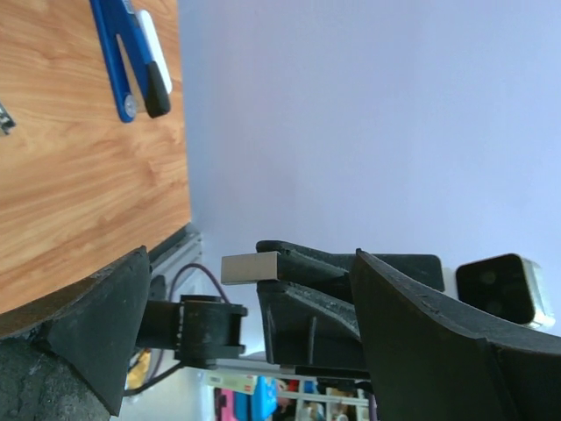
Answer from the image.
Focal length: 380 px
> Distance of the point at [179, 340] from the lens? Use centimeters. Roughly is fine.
45 cm
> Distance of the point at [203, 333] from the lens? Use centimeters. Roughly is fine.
44 cm
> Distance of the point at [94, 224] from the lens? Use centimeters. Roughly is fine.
42 cm
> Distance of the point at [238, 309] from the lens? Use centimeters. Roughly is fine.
47 cm
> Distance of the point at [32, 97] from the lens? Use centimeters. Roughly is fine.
32 cm
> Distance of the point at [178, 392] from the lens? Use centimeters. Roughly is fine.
68 cm
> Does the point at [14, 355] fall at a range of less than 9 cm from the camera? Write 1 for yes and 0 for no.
1
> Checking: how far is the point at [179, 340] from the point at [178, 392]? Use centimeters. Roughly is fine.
30 cm
